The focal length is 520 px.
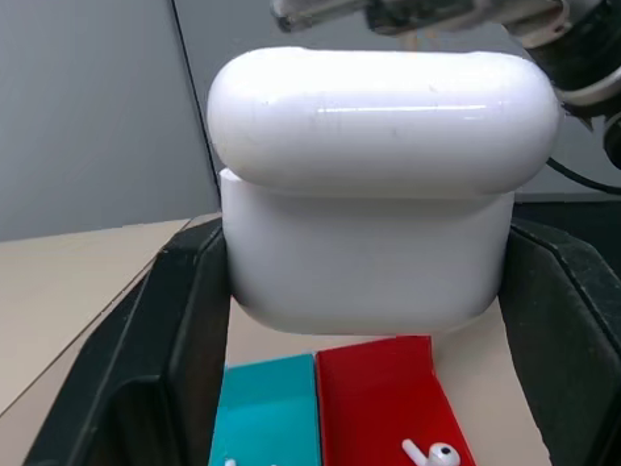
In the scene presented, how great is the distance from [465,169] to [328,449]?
221 millimetres

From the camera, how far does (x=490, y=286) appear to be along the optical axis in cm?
8.8

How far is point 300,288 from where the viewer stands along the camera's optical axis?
8.9 cm

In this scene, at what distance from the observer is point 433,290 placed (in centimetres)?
8.7

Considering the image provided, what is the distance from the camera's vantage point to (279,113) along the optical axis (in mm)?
68

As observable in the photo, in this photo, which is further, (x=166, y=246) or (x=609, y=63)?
(x=609, y=63)

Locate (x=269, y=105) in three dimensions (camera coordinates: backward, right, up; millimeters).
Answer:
(-68, -6, 17)

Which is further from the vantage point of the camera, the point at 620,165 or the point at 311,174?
the point at 620,165

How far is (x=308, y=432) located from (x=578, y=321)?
255 mm

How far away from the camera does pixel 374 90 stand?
2.75 inches

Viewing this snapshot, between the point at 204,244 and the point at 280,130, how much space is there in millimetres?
26

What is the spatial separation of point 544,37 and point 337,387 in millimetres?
240

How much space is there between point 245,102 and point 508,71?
0.04m

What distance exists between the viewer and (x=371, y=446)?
10.97 inches

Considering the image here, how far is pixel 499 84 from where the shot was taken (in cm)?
7.0

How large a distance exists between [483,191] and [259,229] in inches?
1.40

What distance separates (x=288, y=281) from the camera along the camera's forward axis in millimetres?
88

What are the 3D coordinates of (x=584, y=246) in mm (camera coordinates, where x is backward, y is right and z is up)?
(-77, 41, -2)

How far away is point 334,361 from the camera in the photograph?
321 mm

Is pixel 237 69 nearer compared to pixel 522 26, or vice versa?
pixel 237 69

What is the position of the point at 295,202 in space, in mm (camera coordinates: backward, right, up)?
(-82, -2, 5)
